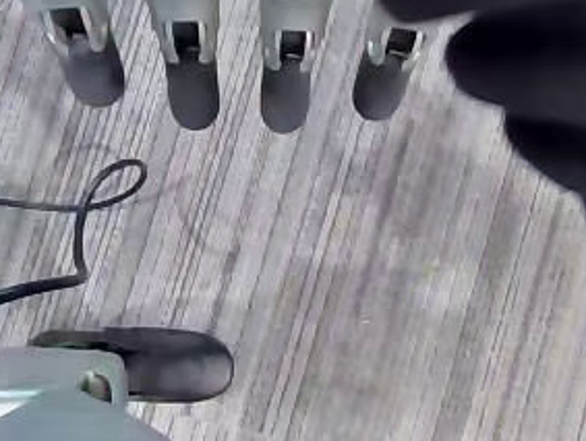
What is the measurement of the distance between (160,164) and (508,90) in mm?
547

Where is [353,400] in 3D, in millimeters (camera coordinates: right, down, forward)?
(58, 175, 624)

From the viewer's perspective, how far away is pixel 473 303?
0.638 metres

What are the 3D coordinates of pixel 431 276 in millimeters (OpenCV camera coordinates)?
(135, 55, 634)

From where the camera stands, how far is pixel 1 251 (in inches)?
22.85

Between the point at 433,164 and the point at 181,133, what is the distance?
0.800 feet

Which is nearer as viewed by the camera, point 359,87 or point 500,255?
point 359,87

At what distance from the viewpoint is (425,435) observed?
2.074 ft

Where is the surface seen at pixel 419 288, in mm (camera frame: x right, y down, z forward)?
(123, 67, 632)

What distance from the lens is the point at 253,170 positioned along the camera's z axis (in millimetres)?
613

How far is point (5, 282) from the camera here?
0.581m

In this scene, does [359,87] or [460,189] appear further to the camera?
[460,189]

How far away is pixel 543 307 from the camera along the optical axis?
25.48 inches

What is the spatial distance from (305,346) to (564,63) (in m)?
0.567

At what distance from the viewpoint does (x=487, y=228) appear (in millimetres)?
640

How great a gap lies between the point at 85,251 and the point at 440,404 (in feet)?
1.216

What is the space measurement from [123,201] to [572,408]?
1.591 feet

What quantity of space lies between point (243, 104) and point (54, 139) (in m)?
0.176

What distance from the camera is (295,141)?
24.37 inches

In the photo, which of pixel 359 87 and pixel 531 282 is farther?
pixel 531 282

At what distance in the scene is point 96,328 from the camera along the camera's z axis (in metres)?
0.591
